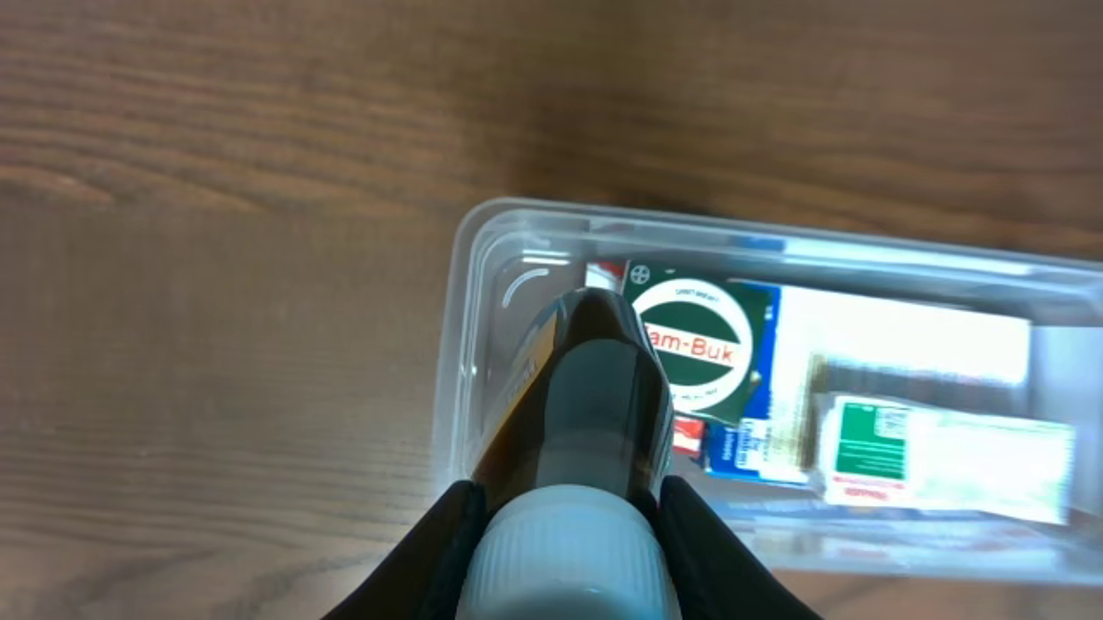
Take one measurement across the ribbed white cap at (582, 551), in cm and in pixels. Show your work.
Actual size ~ 2.5 cm
Endpoints: (476, 551), (660, 551)
Size in pixels = 660 - 476 = 184 px
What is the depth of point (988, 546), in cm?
27.0
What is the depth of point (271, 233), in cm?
29.6
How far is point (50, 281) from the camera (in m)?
0.286
